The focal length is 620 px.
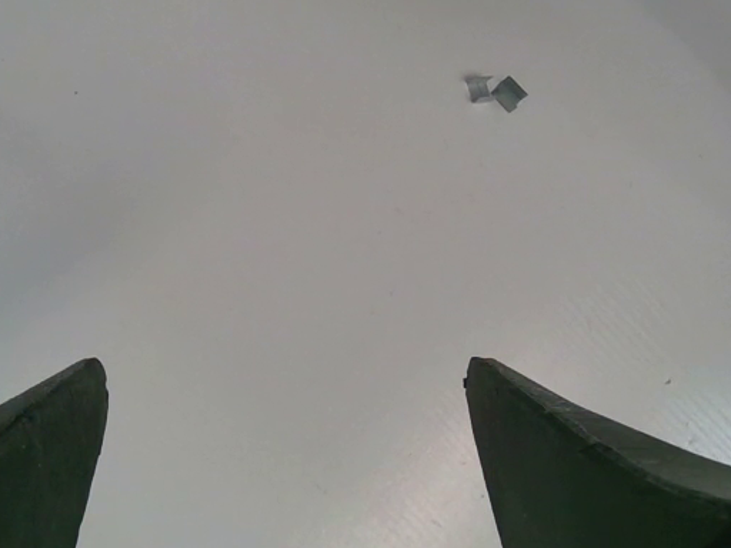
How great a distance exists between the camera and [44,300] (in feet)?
0.853

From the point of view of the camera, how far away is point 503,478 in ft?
0.415

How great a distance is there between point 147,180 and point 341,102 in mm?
115

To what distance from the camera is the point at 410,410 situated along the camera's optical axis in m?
0.318

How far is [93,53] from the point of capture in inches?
11.46

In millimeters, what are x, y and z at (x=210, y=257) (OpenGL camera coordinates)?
(-76, 8, -293)

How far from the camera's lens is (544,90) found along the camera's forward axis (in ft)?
1.296

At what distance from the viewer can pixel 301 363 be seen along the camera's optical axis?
11.84 inches

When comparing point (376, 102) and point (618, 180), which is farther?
point (618, 180)

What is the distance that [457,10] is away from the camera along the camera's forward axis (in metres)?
0.382

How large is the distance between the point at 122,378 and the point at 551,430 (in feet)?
0.706

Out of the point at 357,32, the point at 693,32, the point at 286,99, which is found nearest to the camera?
the point at 286,99

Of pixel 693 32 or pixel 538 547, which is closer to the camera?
pixel 538 547

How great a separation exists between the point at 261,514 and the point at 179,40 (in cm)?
23.8

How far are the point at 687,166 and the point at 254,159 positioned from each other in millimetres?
289

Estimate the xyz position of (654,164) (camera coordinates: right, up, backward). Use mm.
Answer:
(182, 69, -418)

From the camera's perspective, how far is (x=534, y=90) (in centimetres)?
39.2

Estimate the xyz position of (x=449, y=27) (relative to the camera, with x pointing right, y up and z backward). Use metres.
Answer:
(0.048, 0.145, -0.377)

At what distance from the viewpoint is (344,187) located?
329 millimetres

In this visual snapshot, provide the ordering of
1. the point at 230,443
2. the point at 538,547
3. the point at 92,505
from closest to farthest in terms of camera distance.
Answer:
the point at 538,547, the point at 92,505, the point at 230,443

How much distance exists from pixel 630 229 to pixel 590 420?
12.67 inches

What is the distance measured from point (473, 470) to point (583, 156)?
0.203 metres

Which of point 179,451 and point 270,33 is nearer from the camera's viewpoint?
point 179,451
